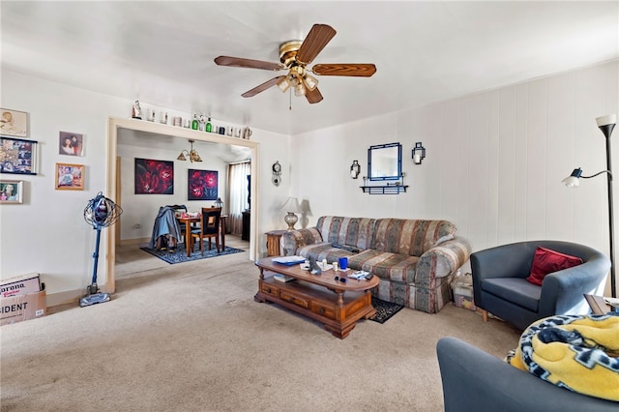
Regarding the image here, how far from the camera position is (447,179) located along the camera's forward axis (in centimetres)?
344

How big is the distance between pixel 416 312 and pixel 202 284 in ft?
8.82

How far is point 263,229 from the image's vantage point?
16.5 feet

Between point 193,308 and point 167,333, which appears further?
point 193,308

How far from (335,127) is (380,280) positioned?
2838 millimetres

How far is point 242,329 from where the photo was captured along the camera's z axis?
238cm

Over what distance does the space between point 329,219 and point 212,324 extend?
2459 mm

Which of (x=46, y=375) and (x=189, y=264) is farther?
(x=189, y=264)

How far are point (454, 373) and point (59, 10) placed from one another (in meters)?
3.03

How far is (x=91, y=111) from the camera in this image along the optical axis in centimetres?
314

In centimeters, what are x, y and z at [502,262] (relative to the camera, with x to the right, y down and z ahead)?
(185, 54, 254)

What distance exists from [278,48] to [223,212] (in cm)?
642

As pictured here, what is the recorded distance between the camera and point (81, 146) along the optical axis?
307 cm

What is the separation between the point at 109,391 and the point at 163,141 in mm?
5366

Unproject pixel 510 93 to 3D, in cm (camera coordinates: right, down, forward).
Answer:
(224, -126, 296)

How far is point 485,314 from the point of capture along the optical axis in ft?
8.25

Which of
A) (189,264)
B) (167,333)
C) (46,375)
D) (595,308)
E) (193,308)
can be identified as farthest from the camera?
(189,264)

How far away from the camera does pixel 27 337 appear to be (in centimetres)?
224

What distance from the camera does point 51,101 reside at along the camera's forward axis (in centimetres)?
289

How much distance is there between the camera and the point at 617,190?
7.97 ft

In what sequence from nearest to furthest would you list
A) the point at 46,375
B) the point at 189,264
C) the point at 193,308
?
the point at 46,375 < the point at 193,308 < the point at 189,264

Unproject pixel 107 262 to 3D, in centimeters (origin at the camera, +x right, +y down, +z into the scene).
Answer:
(-250, 70, 328)

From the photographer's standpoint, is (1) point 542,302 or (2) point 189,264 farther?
(2) point 189,264
